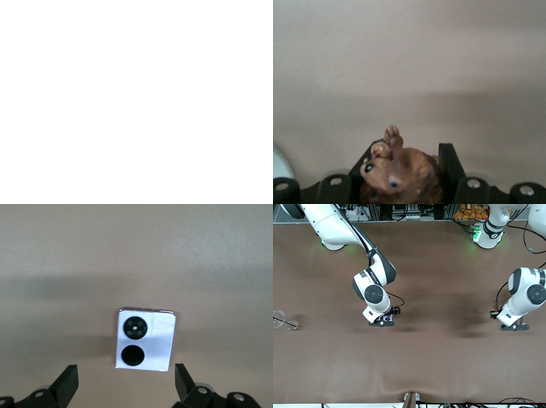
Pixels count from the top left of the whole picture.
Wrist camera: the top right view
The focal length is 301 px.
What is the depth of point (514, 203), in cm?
10.5
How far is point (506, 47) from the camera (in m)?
0.24
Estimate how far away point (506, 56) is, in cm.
24.4
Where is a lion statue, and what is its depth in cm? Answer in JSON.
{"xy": [401, 192], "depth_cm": 11.3}
